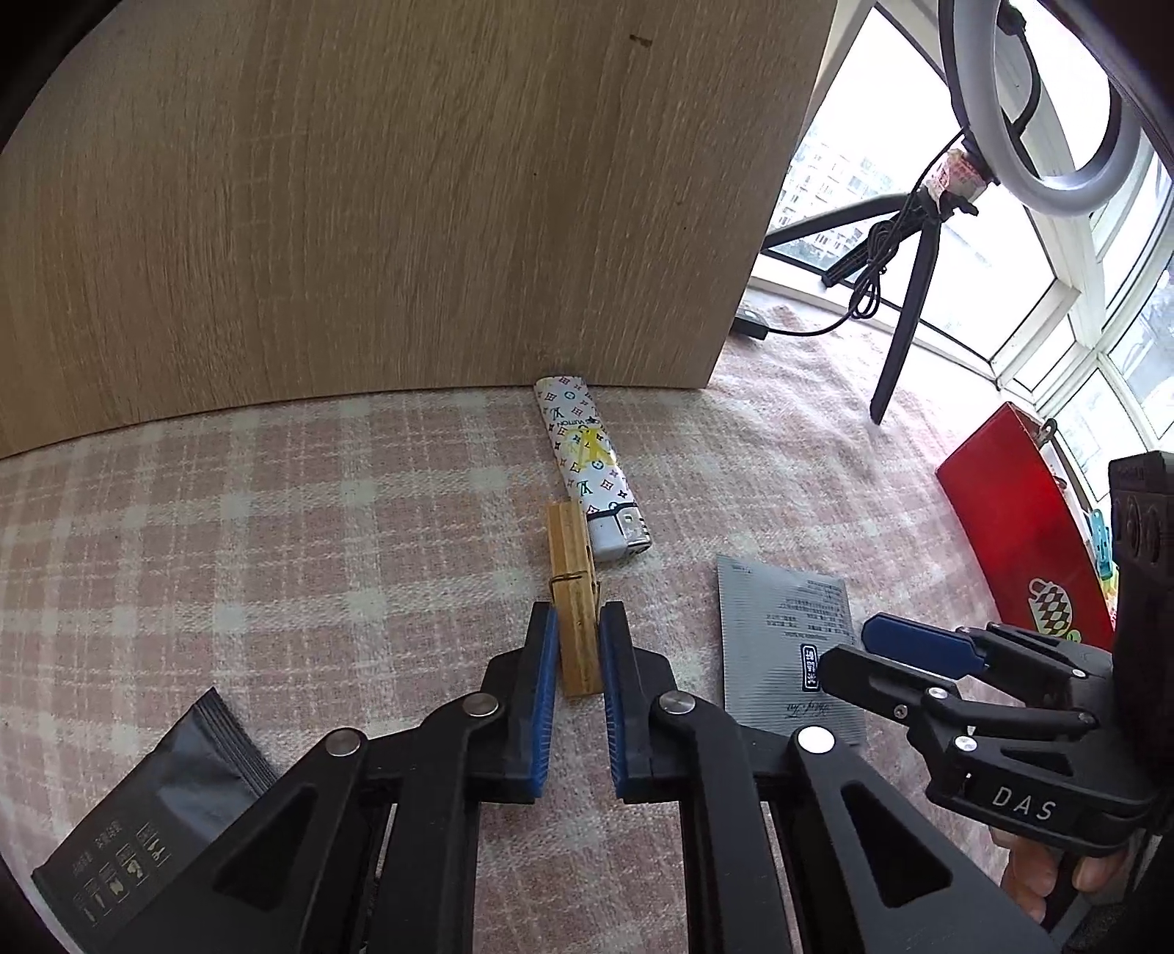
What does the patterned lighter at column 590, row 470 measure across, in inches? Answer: roughly 0.9 in
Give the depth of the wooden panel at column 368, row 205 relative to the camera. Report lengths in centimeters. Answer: Roughly 11.1 cm.
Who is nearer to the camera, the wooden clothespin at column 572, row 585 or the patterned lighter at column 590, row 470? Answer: the wooden clothespin
